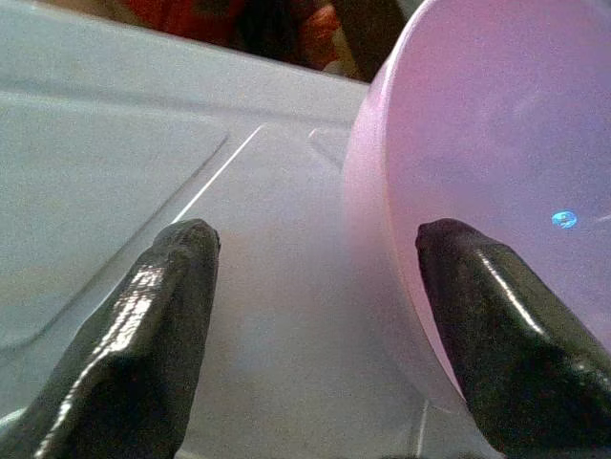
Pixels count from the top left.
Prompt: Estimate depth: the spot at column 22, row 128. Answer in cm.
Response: 9.1

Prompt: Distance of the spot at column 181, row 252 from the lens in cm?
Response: 7.8

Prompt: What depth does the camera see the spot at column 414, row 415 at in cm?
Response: 12.9

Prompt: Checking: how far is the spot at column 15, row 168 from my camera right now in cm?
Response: 8.7

